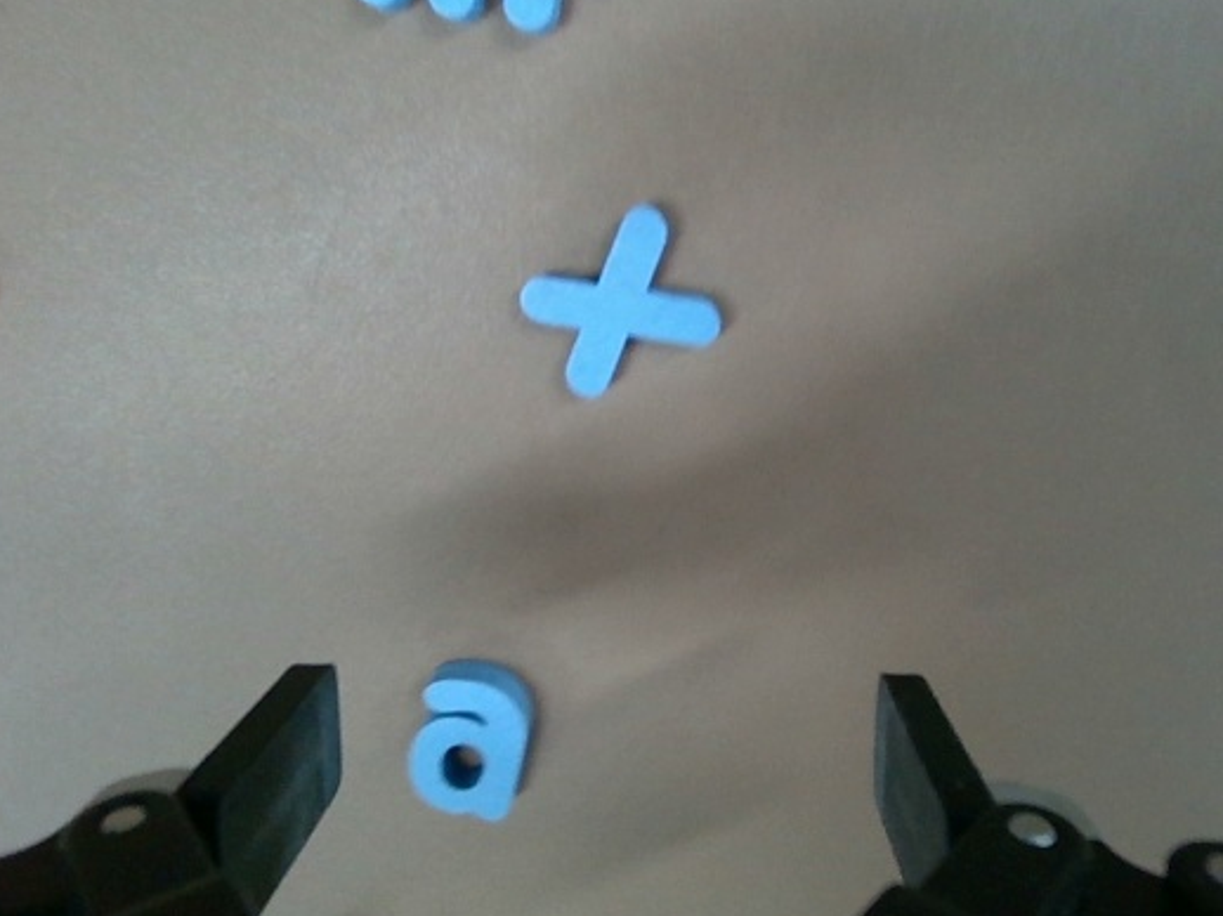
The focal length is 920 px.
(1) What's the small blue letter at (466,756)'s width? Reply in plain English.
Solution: About 2 centimeters across.
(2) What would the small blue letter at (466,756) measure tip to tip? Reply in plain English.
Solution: Maybe 4 centimeters.
